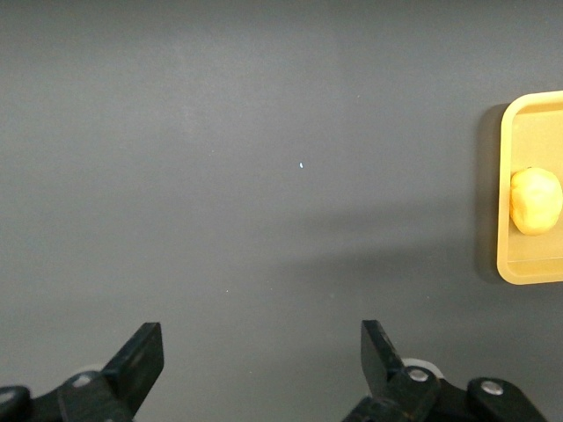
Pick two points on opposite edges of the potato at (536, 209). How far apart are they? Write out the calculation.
Actual size ~ 9.1 cm
Opposite edges: (536, 167), (536, 235)
Size in the image = 235 - 167 = 68 px
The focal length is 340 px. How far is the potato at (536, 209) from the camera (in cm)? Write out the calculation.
Distance = focal length * actual size / size in the image = 340 * 9.1 / 68 = 45.5 cm
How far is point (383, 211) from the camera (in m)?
0.498
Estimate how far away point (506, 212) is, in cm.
47.1
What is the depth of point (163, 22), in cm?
44.9
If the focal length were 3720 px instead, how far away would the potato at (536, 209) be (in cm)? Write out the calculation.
Distance = focal length * actual size / size in the image = 3720 * 9.1 / 68 = 497.8 cm
